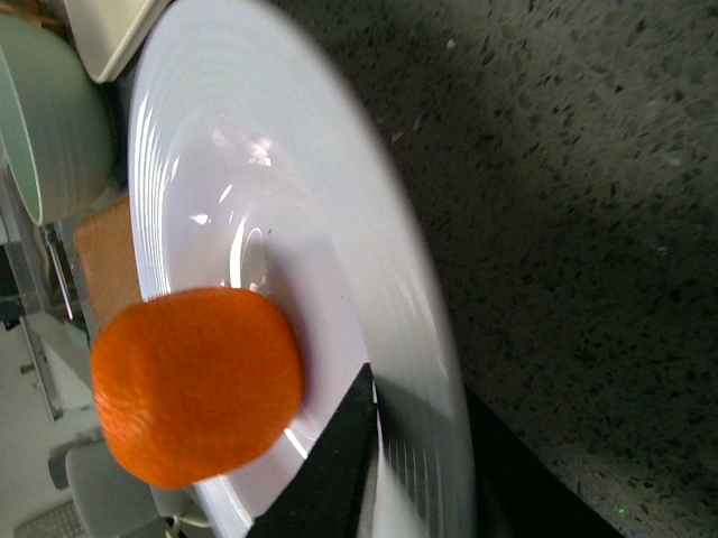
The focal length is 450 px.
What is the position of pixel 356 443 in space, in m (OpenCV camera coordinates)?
(-0.001, 0.027, 0.071)

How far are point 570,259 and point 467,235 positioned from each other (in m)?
0.027

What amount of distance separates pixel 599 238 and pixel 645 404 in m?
0.036

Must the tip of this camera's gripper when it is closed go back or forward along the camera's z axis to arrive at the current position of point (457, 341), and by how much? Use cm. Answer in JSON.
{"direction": "forward", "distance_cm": 2.6}

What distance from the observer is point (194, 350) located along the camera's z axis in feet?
0.441

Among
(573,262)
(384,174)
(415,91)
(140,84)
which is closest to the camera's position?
(384,174)

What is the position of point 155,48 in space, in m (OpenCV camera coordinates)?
(-0.061, -0.068, 0.133)

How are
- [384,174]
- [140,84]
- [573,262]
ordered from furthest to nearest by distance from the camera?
1. [140,84]
2. [573,262]
3. [384,174]

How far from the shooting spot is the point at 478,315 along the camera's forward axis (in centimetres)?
11.8

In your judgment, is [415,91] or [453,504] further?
[415,91]

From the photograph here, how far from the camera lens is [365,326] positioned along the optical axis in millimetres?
89

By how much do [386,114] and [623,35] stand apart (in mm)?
61

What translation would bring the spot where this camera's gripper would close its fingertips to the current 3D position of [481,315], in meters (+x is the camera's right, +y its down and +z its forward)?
(0.024, -0.012, 0.017)

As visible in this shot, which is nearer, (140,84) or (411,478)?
(411,478)

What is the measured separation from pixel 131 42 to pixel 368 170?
0.227m

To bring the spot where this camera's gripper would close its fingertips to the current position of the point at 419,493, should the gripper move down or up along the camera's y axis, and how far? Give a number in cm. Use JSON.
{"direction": "down", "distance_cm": 1.8}

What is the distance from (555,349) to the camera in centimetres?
10.4

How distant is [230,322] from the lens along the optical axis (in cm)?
14.6

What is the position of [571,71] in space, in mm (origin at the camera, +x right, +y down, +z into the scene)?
(41, -40, 87)

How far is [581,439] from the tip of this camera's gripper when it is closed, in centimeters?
4.8

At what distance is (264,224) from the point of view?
6.20 inches

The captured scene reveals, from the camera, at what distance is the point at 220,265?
0.189 m

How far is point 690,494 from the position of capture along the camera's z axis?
0.293ft

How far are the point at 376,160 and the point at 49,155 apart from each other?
26.5cm

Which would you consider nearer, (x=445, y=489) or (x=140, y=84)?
(x=445, y=489)

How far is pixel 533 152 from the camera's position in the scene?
0.097m

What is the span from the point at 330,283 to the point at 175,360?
0.051 m
